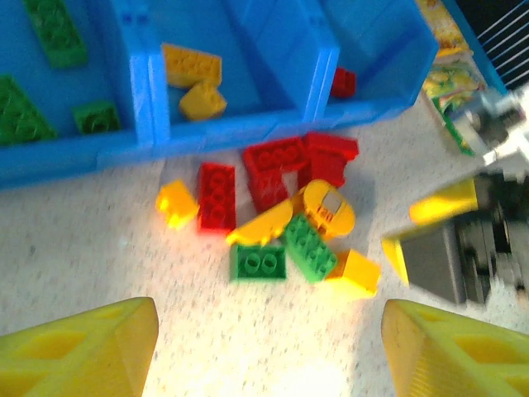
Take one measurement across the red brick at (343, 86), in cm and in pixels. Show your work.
True size ≈ 3.6 cm
Edge pixels: (341, 97), (348, 70)
Size in pixels = sqrt((348 - 341)^2 + (97 - 70)^2) = 28 px
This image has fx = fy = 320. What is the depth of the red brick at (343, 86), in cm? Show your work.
Depth = focal length * true size / size in pixels = 320 * 3.6 / 28 = 41.1 cm
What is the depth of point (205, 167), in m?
0.298
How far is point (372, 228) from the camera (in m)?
0.371
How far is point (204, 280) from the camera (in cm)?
28.3
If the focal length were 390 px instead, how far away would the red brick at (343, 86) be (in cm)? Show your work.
Depth = focal length * true size / size in pixels = 390 * 3.6 / 28 = 50.1 cm
